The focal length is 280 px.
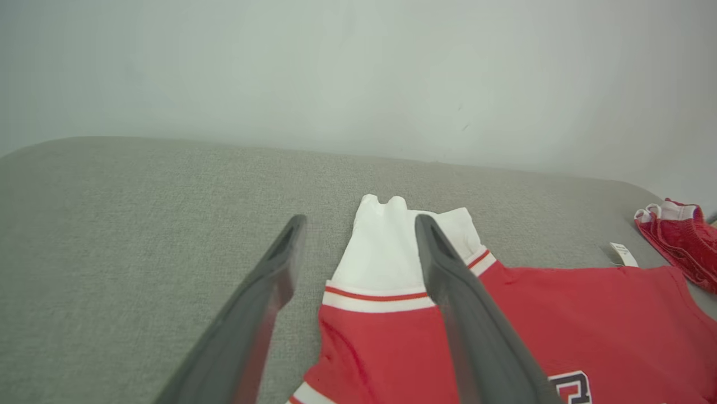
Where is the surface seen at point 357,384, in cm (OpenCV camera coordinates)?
(0.0, 11.1, 15.6)

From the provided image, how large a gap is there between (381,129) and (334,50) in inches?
6.37

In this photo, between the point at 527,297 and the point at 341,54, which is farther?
the point at 341,54

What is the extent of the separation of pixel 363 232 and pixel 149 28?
0.401 metres

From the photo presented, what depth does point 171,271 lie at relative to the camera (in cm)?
19.1

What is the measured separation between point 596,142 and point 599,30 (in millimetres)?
274

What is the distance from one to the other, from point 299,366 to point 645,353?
28.4cm

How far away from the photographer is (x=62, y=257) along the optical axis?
0.605 ft

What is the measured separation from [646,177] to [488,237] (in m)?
0.807

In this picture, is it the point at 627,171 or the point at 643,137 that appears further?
the point at 627,171

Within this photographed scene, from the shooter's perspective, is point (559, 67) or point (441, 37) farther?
point (559, 67)

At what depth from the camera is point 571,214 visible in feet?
1.171

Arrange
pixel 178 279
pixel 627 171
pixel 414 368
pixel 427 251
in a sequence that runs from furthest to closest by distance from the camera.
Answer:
pixel 627 171 > pixel 178 279 > pixel 414 368 > pixel 427 251

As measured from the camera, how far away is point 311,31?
1.259ft

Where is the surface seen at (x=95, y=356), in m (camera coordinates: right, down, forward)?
(-0.152, 0.094, 0.147)

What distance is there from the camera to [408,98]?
18.62 inches

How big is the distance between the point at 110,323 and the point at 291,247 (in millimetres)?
164

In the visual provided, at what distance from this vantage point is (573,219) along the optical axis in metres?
0.349

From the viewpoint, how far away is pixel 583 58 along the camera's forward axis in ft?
1.530

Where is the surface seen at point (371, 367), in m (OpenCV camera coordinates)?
(0.008, 0.104, 0.161)

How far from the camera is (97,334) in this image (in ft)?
0.509

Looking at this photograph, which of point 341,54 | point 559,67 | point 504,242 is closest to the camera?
point 504,242

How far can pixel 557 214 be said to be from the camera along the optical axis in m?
0.347
